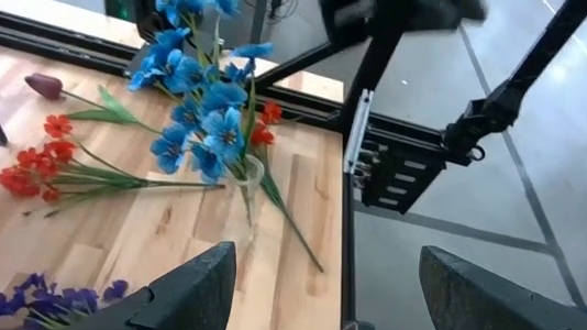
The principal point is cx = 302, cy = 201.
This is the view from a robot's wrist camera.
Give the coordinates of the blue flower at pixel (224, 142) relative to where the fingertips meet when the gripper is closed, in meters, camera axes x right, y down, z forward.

(-0.063, -0.059, 0.135)

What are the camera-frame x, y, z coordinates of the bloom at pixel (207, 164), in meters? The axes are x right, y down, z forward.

(-0.068, -0.026, 0.256)

